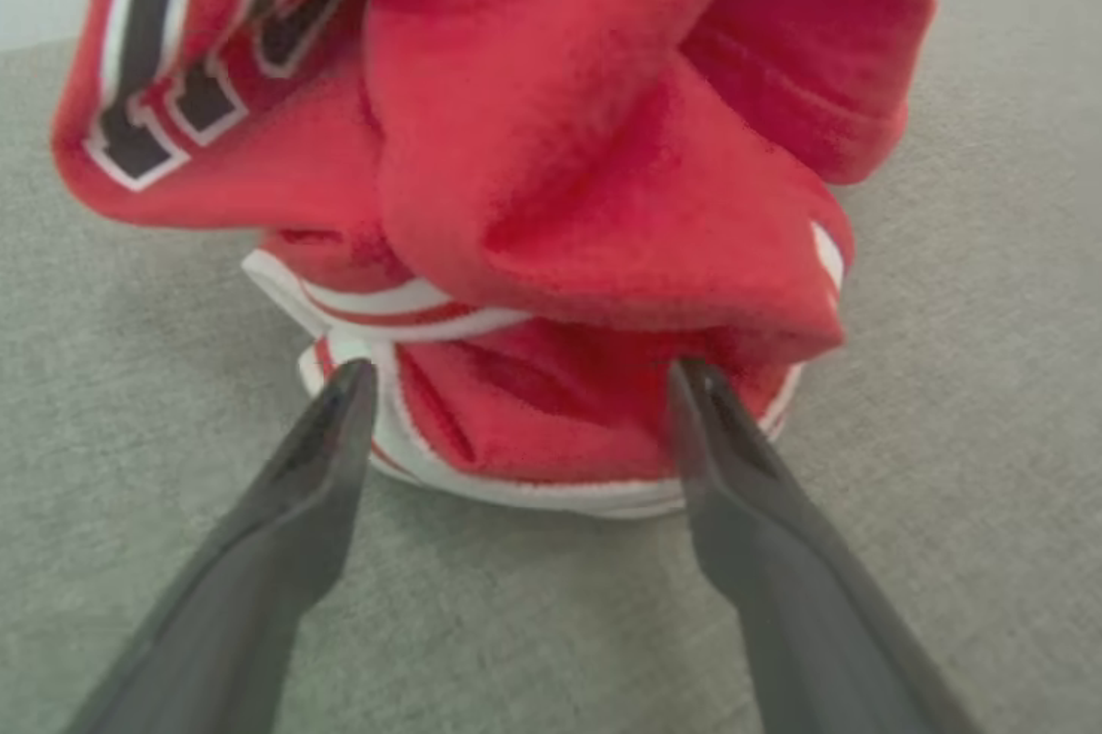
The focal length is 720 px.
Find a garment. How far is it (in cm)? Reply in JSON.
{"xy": [504, 27], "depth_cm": 8.9}
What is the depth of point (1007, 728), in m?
0.107
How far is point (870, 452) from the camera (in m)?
0.138
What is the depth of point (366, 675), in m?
0.102
